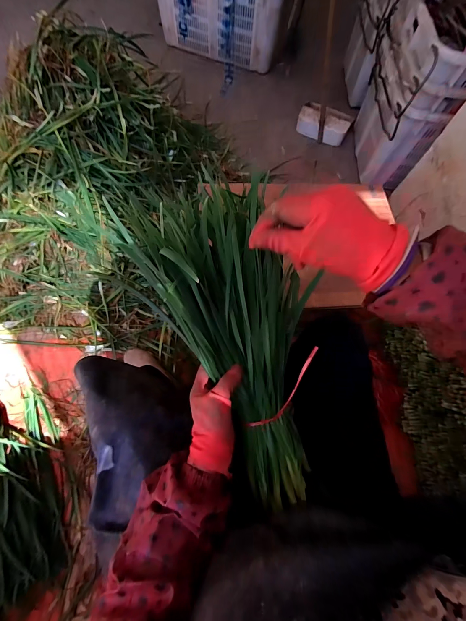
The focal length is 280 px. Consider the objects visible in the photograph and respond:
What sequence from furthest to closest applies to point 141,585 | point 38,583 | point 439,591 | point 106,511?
point 38,583, point 106,511, point 141,585, point 439,591

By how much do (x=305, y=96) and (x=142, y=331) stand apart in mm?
1297

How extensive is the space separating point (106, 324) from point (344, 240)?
790mm

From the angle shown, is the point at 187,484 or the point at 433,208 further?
the point at 433,208

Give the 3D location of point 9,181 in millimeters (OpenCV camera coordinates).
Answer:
(-580, -337, 738)

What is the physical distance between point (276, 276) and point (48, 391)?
0.740 metres

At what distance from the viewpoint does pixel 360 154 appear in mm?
1163

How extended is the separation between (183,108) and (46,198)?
2.628 feet

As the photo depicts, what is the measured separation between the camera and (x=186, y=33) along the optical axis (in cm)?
126.6

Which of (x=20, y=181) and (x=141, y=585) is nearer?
(x=141, y=585)

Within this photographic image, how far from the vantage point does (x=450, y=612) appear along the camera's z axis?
19.0 centimetres

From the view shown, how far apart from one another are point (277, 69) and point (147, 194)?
104.8 centimetres

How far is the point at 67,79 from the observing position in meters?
0.701

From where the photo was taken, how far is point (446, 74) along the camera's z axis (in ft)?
2.517

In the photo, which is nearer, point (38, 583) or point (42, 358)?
point (38, 583)

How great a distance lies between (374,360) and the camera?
0.836 metres

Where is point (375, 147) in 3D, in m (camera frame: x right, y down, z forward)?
(0.517, -0.590, 1.030)

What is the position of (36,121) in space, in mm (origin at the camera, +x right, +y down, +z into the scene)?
(-480, -462, 695)

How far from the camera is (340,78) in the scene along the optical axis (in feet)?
4.365

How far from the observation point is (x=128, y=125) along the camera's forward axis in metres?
0.759

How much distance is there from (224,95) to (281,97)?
10.36 inches

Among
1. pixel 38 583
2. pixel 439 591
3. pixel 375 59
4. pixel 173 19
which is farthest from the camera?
pixel 173 19

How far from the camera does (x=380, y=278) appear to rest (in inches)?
9.66
